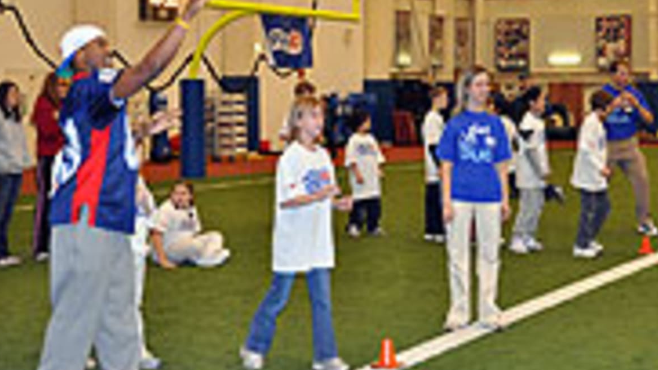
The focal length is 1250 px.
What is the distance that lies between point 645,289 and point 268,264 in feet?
12.1

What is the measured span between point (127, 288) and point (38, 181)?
6995 millimetres

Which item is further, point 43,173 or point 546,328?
point 43,173

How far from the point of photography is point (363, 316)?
31.0 ft

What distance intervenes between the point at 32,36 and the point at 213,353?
1740 cm

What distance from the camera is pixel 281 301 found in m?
7.43

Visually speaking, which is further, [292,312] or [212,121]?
[212,121]

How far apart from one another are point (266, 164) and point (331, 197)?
19.9 meters

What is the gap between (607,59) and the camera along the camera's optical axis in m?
42.3

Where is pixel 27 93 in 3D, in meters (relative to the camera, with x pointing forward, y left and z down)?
(24.08, 5.80, -1.77)

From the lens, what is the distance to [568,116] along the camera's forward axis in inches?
1549

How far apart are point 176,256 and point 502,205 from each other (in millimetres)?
4186

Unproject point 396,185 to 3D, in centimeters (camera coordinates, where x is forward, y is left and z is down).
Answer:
(2211, -119, 0)

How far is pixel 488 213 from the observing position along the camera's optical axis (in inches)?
347

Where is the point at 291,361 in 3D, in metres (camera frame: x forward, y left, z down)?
(7.77, 0.23, 1.10)

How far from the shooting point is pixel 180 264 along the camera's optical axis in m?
12.2

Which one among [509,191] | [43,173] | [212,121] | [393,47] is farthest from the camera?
[393,47]

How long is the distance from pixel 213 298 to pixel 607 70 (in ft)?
109

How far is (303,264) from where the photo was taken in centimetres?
732

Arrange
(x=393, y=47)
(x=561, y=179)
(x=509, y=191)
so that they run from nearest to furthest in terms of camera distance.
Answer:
(x=509, y=191)
(x=561, y=179)
(x=393, y=47)

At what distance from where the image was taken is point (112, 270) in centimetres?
576

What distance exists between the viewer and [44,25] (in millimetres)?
24552

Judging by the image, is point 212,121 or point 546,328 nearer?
point 546,328
